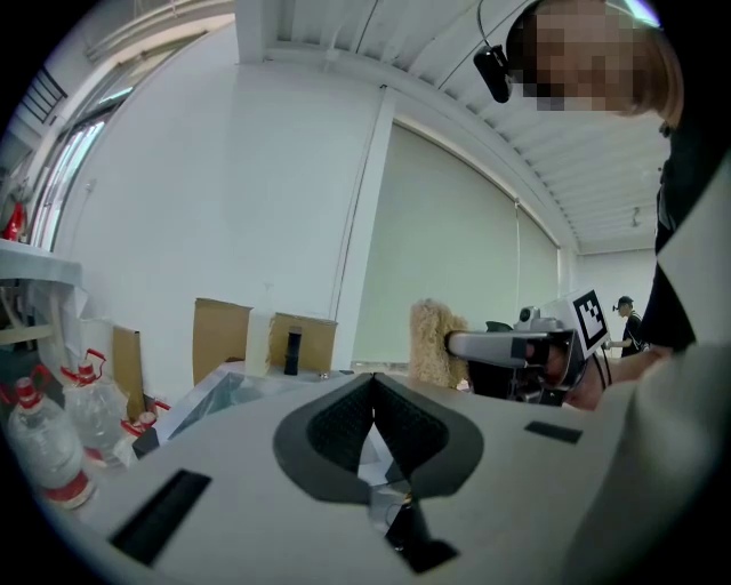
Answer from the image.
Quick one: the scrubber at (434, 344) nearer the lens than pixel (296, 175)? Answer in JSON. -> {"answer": true}
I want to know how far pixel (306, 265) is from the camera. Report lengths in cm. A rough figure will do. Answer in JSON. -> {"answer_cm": 71}
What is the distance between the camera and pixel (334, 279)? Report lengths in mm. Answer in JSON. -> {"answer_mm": 746}
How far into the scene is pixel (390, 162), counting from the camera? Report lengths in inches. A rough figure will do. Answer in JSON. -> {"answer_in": 41}
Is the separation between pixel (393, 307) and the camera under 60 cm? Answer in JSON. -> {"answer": false}
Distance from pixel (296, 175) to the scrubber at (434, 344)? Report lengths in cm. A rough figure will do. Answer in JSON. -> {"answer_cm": 91}
